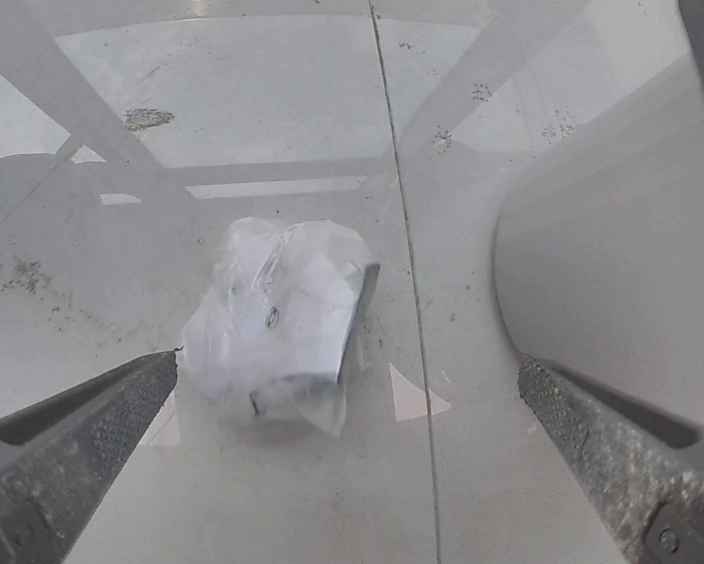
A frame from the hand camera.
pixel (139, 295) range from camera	19.2 centimeters
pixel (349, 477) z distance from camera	21.5 centimeters
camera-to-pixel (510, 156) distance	24.0 centimeters
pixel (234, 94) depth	20.2 centimeters
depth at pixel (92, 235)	18.6 centimeters
